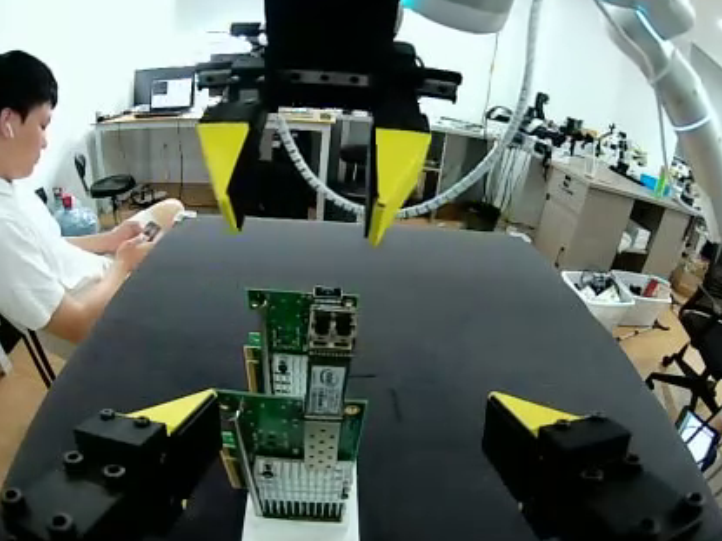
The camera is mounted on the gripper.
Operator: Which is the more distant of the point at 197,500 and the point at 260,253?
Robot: The point at 260,253, by depth.
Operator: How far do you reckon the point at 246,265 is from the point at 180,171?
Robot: Around 2901 millimeters.
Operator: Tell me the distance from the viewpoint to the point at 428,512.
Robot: About 229 millimeters from the camera.
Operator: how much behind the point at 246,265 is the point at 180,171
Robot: My estimate is 2369 millimeters.
